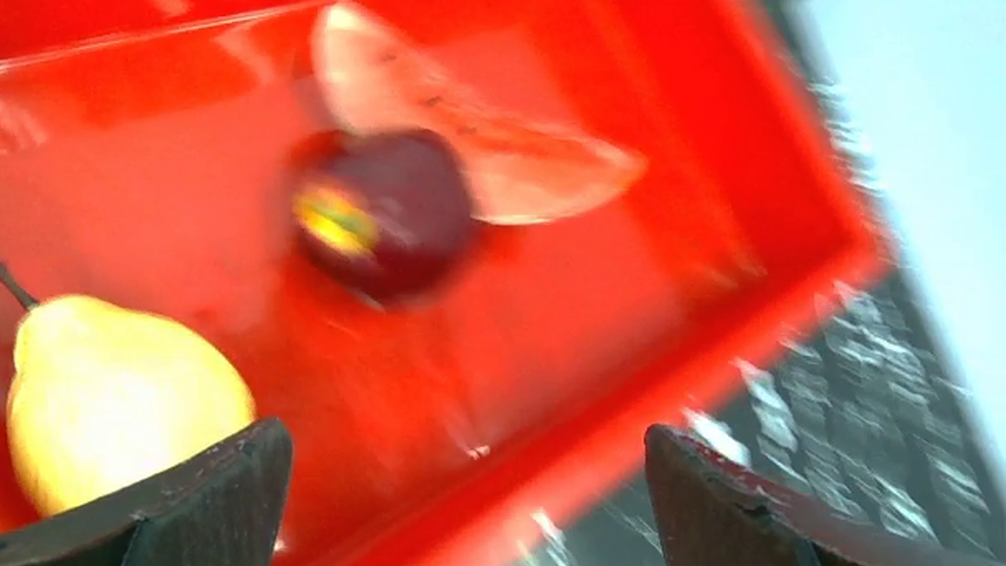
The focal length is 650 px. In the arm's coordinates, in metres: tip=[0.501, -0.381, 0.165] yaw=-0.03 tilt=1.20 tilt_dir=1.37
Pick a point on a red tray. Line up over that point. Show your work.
Red tray: at (121, 153)
Going straight down, the gripper lands at: (330, 490)
Gap right in the picture ≈ -0.103 m
Gap up in the picture ≈ 0.141 m
Picture right, in the arm's axes = (cos(yaw), sin(yaw)) = (cos(-0.03), sin(-0.03)) = (1.000, -0.030)
Picture up, in the arm's axes = (-sin(yaw), cos(yaw)) = (0.030, 1.000)
Move = gap right · picture right + gap up · picture up = -0.103 · (1.000, -0.030) + 0.141 · (0.030, 1.000) = (-0.099, 0.144) m
New position = tip + move = (0.501, -0.381) + (-0.099, 0.144) = (0.402, -0.237) m
Distance to move = √((-0.099)² + 0.144²) = 0.175 m
Already lined up (within 0.02 m)? 0.175 ≥ 0.02, so no
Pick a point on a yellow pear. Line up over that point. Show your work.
Yellow pear: at (121, 393)
Going straight down, the gripper lands at: (330, 490)
Gap right in the picture ≈ -0.081 m
Gap up in the picture ≈ 0.022 m
Picture right, in the arm's axes = (cos(yaw), sin(yaw)) = (cos(-0.03), sin(-0.03)) = (1.000, -0.030)
Picture up, in the arm's axes = (-sin(yaw), cos(yaw)) = (0.030, 1.000)
Move = gap right · picture right + gap up · picture up = -0.081 · (1.000, -0.030) + 0.022 · (0.030, 1.000) = (-0.080, 0.024) m
New position = tip + move = (0.501, -0.381) + (-0.080, 0.024) = (0.421, -0.357) m
Distance to move = √((-0.080)² + 0.024²) = 0.084 m
Already lined up (within 0.02 m)? 0.084 ≥ 0.02, so no
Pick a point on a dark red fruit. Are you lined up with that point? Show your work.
Dark red fruit: at (383, 207)
Going straight down, the gripper lands at: (330, 490)
Gap right in the picture ≈ 0.001 m
Gap up in the picture ≈ 0.108 m
Picture right, in the arm's axes = (cos(yaw), sin(yaw)) = (cos(-0.03), sin(-0.03)) = (1.000, -0.030)
Picture up, in the arm's axes = (-sin(yaw), cos(yaw)) = (0.030, 1.000)
Move = gap right · picture right + gap up · picture up = 0.001 · (1.000, -0.030) + 0.108 · (0.030, 1.000) = (0.004, 0.108) m
New position = tip + move = (0.501, -0.381) + (0.004, 0.108) = (0.505, -0.273) m
Distance to move = √(0.004² + 0.108²) = 0.108 m
Lined up (within 0.02 m)? 0.108 ≥ 0.02, so no
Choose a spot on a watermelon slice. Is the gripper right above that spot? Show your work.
Watermelon slice: at (533, 172)
Going straight down, the gripper lands at: (330, 490)
Gap right in the picture ≈ 0.074 m
Gap up in the picture ≈ 0.146 m
Picture right, in the arm's axes = (cos(yaw), sin(yaw)) = (cos(-0.03), sin(-0.03)) = (1.000, -0.030)
Picture up, in the arm's axes = (-sin(yaw), cos(yaw)) = (0.030, 1.000)
Move = gap right · picture right + gap up · picture up = 0.074 · (1.000, -0.030) + 0.146 · (0.030, 1.000) = (0.078, 0.144) m
New position = tip + move = (0.501, -0.381) + (0.078, 0.144) = (0.579, -0.237) m
Distance to move = √(0.078² + 0.144²) = 0.164 m
Lined up (within 0.02 m)? 0.164 ≥ 0.02, so no
